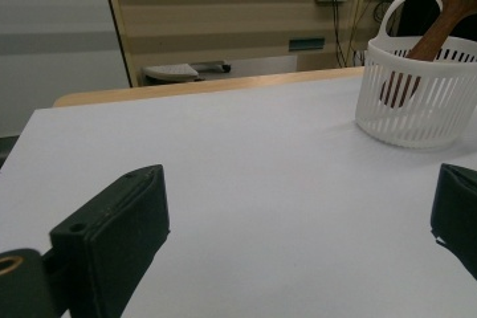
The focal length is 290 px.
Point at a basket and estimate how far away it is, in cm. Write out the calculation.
Pixel: (423, 122)
Edges: (367, 58), (472, 112)
Span in the image = √((472 - 367)² + (112 - 58)²) = 118 px
Actual span ≈ 12.1 cm
Distance = focal length · actual span / span in the image = 290 · 12.1 / 118 = 29.7 cm
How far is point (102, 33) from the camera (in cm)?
114.5
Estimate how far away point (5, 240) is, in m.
0.194
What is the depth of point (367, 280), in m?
0.182
